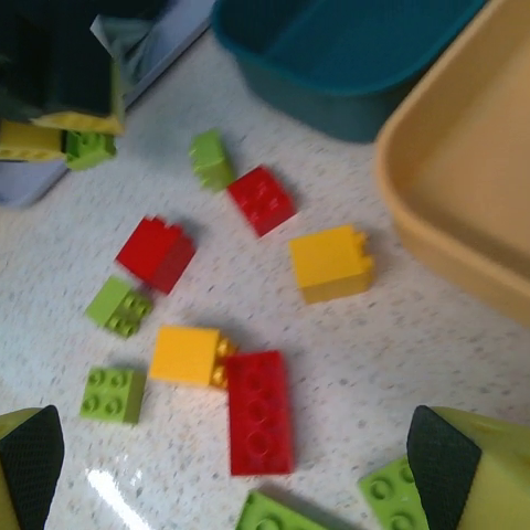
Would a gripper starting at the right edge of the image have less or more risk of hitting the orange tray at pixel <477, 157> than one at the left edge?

more

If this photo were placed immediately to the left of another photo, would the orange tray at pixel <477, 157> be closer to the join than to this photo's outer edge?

yes

